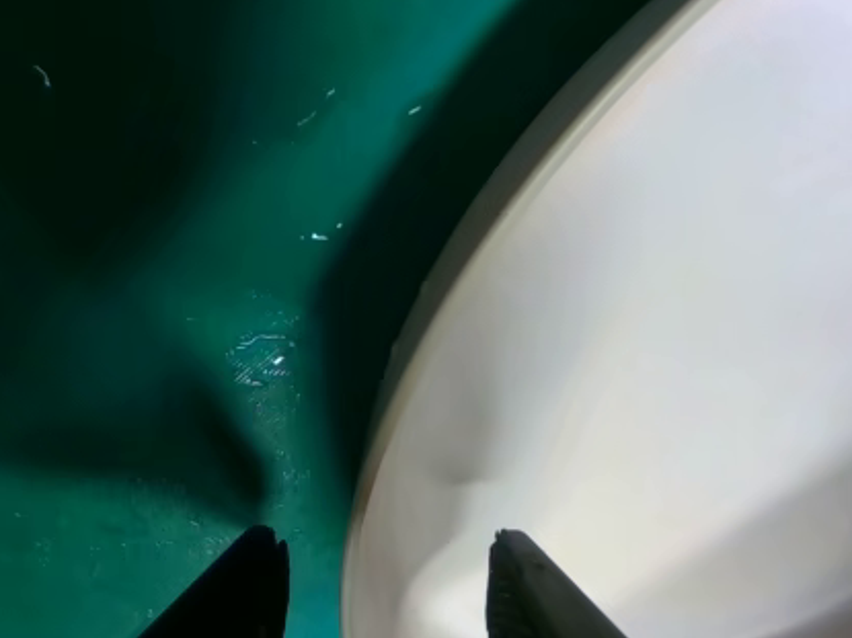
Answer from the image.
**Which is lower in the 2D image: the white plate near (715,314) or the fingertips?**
The fingertips

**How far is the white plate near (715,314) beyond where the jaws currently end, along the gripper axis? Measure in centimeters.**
Around 2.2 centimeters

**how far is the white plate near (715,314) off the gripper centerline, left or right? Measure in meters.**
Right: 0.052 meters

